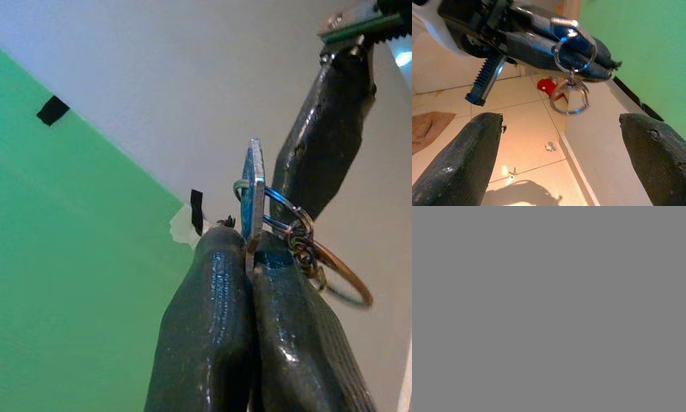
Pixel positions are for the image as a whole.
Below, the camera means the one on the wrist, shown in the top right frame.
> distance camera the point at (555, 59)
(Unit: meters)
0.091
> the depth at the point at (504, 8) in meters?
0.110
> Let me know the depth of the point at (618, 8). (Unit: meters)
0.406
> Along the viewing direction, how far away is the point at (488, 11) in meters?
0.106
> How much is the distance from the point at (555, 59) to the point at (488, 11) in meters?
0.055
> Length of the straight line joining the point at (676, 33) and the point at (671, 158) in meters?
0.320
